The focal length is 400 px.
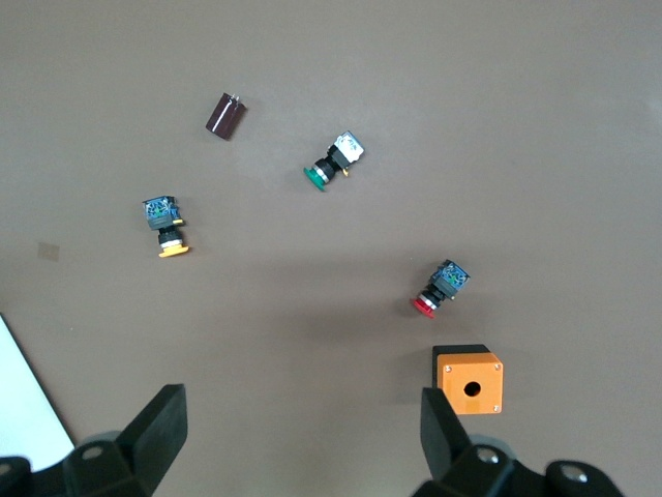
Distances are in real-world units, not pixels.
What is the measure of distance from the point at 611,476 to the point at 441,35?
0.681 m

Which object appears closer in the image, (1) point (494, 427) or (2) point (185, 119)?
(2) point (185, 119)

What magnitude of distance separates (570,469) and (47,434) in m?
0.702

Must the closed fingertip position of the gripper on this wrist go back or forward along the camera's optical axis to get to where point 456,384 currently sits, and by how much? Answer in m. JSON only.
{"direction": "forward", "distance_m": 0.351}

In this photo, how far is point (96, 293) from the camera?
1.873 feet

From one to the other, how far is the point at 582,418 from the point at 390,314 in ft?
1.076

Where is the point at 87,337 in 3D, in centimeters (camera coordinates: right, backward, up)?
(-36.1, -58.1, -12.7)

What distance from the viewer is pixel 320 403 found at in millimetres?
590

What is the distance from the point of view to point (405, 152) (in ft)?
1.741

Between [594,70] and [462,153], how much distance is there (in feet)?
0.638

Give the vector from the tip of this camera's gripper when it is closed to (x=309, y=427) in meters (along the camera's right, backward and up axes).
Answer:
(-0.025, -0.433, -0.205)

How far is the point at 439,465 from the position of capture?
124mm

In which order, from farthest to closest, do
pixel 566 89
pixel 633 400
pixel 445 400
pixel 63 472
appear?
pixel 633 400 → pixel 566 89 → pixel 445 400 → pixel 63 472

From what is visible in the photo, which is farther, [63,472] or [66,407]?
[66,407]

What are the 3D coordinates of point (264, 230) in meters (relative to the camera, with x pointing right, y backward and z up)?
(-0.095, -0.551, 0.027)

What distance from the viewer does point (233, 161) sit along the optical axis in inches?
21.15

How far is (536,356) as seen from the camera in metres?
0.571

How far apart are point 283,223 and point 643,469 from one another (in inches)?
25.41

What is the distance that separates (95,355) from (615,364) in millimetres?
758

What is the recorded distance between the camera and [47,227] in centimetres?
55.6

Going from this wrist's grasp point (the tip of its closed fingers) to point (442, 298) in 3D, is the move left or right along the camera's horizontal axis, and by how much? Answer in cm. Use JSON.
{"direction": "right", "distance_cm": 15.7}

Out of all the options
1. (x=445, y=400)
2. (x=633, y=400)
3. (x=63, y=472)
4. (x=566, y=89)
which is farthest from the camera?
(x=633, y=400)

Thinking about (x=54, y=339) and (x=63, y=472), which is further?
(x=54, y=339)

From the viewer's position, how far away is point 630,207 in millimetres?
536

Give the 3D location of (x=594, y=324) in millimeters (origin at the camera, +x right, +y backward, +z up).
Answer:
(369, -562, -105)

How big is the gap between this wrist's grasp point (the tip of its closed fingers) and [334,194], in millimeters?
401

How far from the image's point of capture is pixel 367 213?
54.5 centimetres
